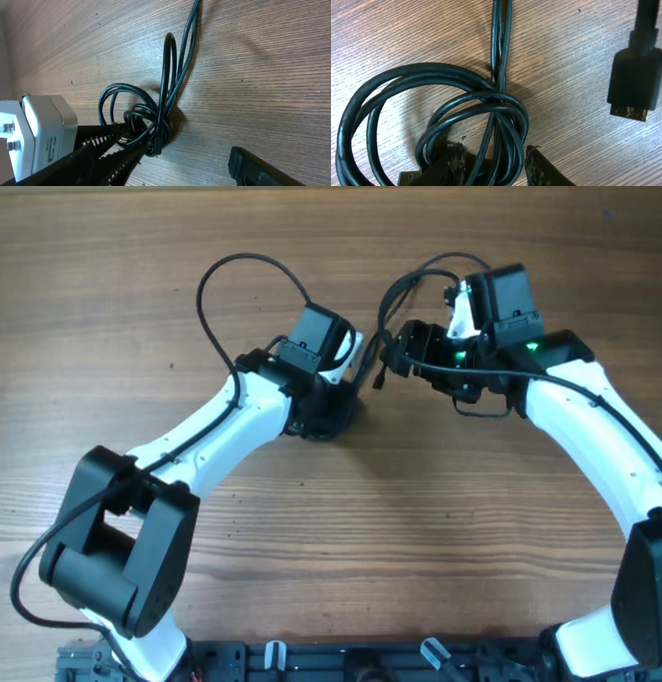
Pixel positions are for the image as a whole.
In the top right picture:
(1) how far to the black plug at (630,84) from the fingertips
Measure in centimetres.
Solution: 7.1
